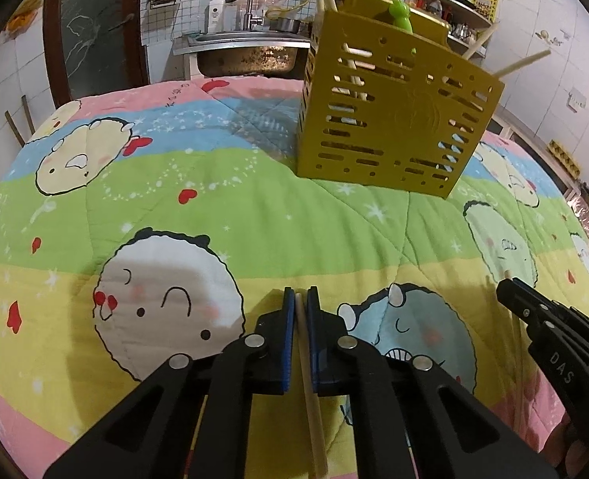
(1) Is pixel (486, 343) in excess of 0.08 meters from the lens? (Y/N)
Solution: Y
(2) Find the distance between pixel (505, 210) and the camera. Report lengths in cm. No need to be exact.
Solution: Approximately 21 centimeters
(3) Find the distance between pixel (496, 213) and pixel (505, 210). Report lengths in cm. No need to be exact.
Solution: Approximately 3 centimeters
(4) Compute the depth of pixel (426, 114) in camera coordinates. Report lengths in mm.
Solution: Approximately 139 millimeters
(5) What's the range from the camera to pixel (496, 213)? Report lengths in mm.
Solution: Approximately 197 millimeters
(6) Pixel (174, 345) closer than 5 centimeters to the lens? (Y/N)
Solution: N
